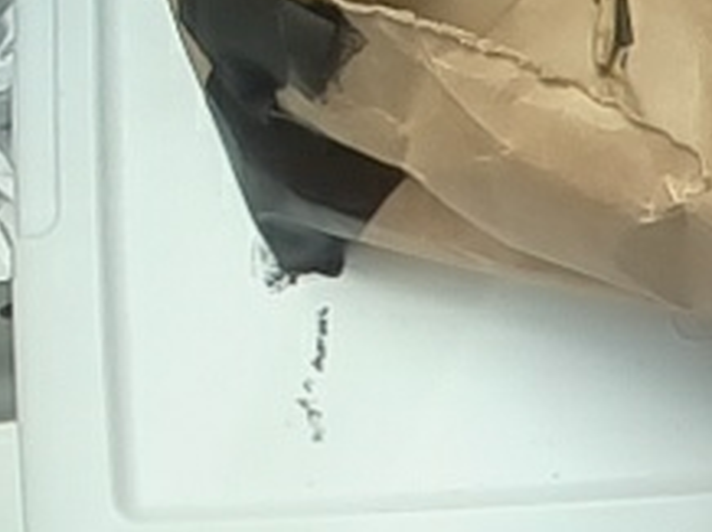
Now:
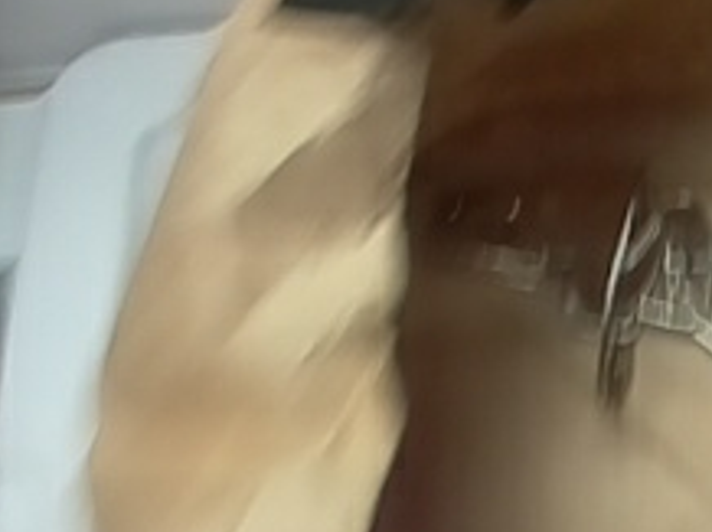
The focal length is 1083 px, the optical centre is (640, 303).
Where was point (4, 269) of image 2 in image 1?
out of view
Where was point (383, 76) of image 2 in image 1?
out of view
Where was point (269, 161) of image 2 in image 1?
out of view
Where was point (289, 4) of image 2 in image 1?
out of view
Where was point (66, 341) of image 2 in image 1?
out of view
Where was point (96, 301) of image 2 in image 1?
out of view
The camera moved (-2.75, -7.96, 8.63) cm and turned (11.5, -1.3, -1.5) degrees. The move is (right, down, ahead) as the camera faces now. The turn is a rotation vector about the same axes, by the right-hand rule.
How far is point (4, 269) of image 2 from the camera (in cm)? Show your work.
In image 1: out of view, so can't triangulate
Estimated depth ≈ 26.3 cm
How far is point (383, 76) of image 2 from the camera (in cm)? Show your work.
In image 1: out of view, so can't triangulate
Estimated depth ≈ 12.8 cm
